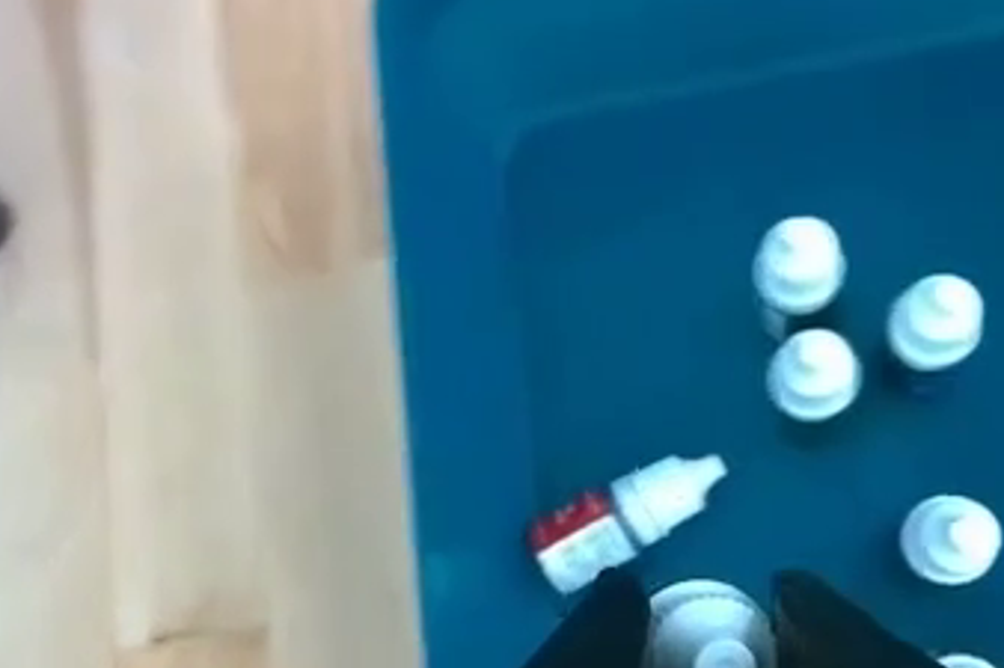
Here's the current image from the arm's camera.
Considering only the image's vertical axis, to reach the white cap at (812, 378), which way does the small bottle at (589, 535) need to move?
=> up
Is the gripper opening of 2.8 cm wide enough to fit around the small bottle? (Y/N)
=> Y
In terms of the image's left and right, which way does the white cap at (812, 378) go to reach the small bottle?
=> left
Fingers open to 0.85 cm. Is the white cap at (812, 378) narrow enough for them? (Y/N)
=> N
